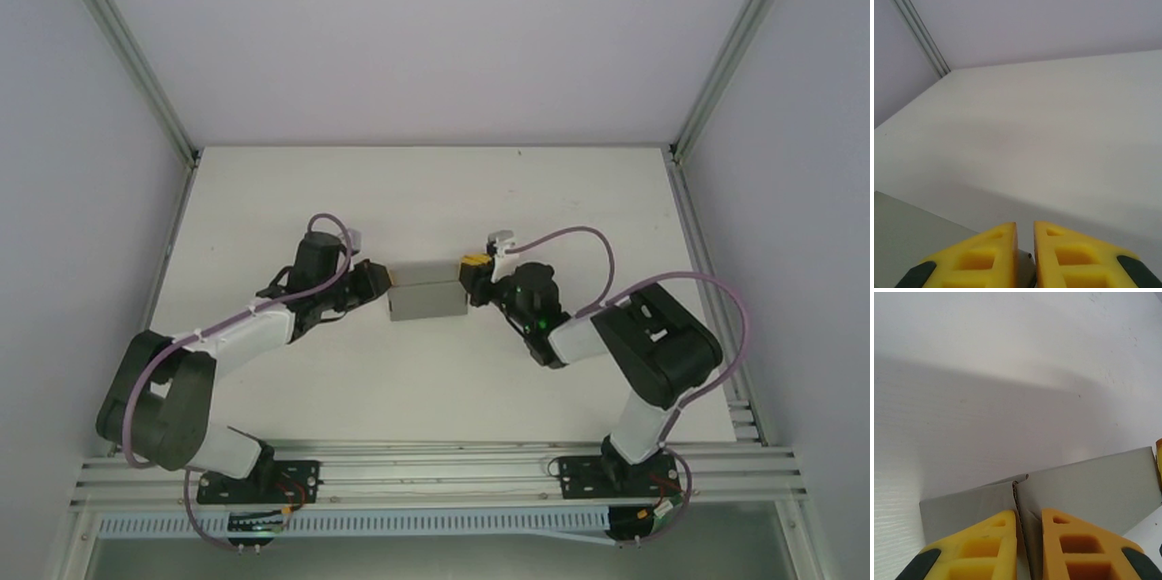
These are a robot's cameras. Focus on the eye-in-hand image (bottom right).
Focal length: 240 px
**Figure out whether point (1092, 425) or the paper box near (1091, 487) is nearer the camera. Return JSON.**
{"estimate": "paper box near (1091, 487)"}

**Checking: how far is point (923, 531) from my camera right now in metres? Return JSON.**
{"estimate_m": 0.151}

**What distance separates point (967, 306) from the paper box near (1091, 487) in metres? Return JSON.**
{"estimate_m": 0.169}

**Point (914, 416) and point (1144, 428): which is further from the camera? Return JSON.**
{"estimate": "point (1144, 428)"}

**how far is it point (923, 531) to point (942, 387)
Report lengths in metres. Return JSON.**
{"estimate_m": 0.098}

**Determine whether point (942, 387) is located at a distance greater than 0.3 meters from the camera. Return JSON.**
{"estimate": false}

